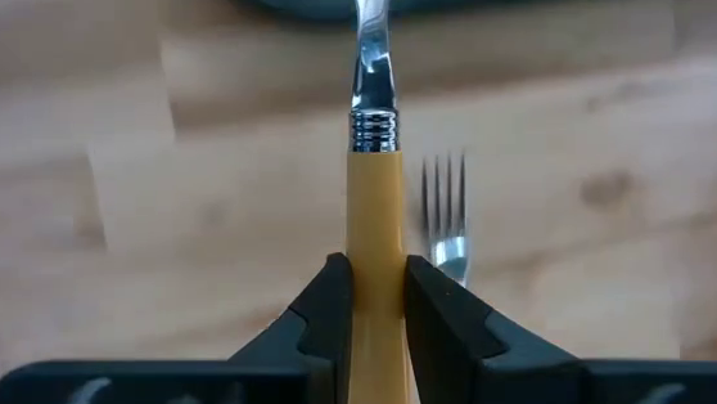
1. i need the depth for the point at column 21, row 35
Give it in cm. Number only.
18
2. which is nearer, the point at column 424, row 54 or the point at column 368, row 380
point at column 368, row 380
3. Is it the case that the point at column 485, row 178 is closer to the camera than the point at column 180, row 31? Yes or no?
No.
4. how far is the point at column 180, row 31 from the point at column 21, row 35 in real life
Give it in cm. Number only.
7
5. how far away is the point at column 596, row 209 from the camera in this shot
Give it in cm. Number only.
24
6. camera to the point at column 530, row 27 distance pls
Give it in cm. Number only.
23
